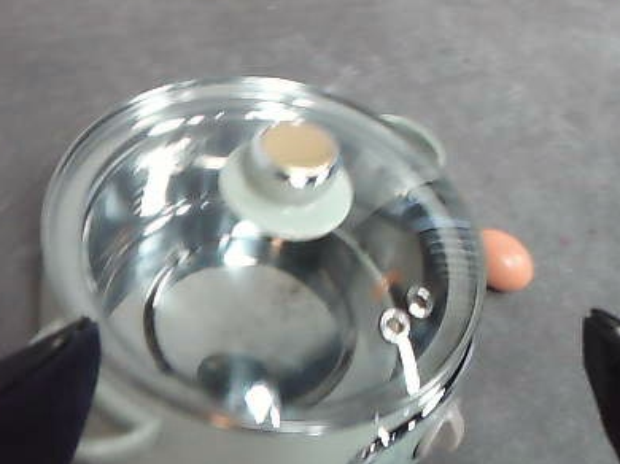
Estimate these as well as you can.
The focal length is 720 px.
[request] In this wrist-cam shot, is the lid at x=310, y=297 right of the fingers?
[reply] no
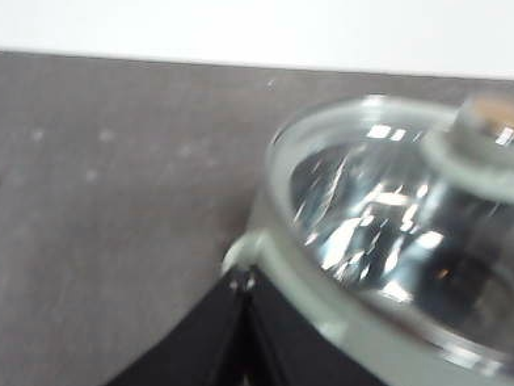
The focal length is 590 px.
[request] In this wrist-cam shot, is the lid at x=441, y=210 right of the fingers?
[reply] yes
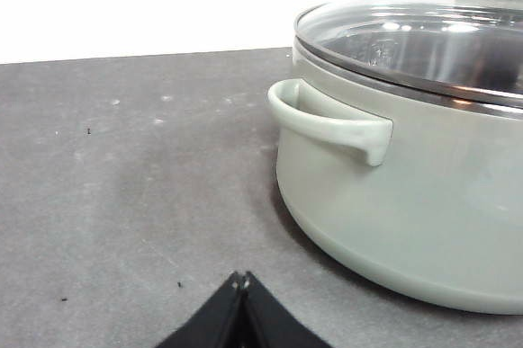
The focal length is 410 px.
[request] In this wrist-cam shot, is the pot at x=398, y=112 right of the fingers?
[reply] yes
